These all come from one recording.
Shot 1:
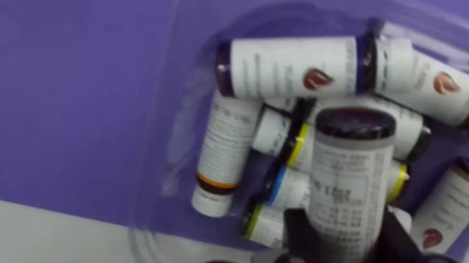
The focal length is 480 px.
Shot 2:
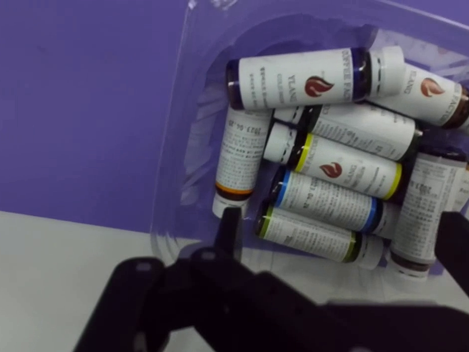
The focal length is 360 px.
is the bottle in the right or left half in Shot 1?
right
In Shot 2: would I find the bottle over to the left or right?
right
